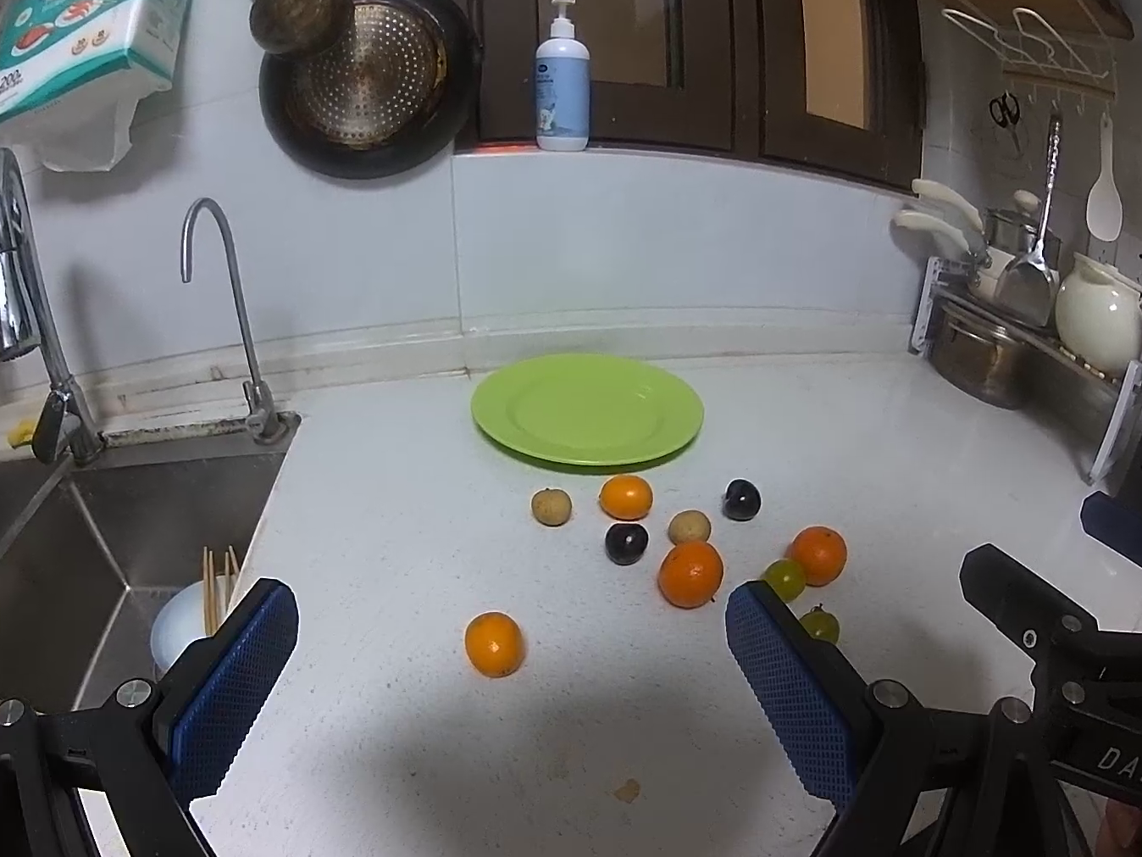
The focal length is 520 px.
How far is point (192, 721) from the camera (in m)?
0.06
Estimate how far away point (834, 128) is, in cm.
54.7
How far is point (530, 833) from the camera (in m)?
0.18
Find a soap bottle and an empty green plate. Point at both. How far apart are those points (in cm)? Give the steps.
Soap bottle: at (562, 83), depth ≈ 45.7 cm
Empty green plate: at (586, 409), depth ≈ 49.7 cm
Offset in the image plane ≈ 34.7 cm
Depth offset = 49.7 - 45.7 = 4.0 cm
Total distance = sqrt(offset in the image plane^2 + depth offset^2) = sqrt(34.7^2 + 4.0^2) = 34.9 cm
